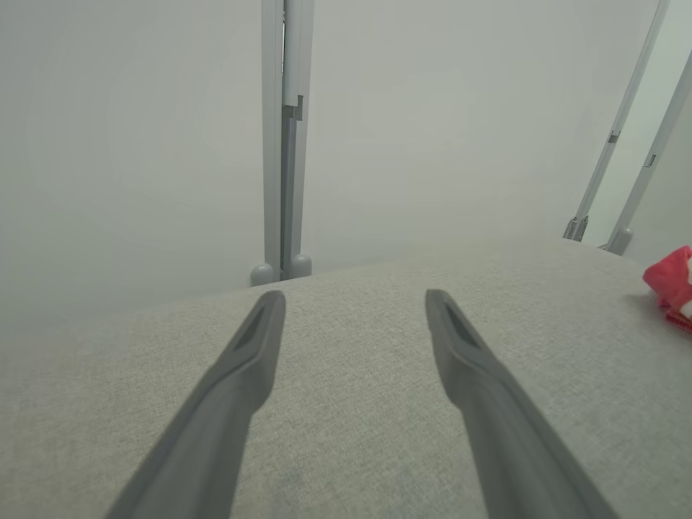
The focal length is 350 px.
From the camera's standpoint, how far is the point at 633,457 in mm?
167

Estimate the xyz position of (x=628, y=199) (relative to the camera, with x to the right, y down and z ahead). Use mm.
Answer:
(821, -177, 979)

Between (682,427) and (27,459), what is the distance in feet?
1.11

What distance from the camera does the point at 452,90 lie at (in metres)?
0.66

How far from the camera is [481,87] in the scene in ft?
2.27

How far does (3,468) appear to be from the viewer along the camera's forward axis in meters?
0.14

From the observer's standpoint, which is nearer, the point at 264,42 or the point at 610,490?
the point at 610,490

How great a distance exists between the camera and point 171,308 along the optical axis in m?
0.27

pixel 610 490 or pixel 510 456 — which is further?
pixel 610 490

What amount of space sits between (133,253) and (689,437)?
1.930 ft

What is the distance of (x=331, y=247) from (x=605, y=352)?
50.0 centimetres

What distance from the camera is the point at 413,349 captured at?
0.23 m

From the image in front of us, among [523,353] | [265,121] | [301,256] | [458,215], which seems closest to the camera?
[523,353]

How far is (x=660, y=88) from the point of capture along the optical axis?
89.7 centimetres

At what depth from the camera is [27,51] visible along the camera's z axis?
0.36 meters

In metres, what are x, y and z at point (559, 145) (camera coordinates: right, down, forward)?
(0.559, -0.300, 0.903)

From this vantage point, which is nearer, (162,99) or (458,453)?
(458,453)

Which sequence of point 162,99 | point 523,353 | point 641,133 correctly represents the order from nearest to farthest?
point 523,353 → point 162,99 → point 641,133

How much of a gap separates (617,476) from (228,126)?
0.53m

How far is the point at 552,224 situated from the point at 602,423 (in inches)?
40.51

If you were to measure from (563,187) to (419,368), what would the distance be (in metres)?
1.02

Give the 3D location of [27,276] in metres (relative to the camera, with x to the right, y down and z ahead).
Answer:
(-0.391, 0.021, 0.436)

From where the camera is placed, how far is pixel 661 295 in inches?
11.72
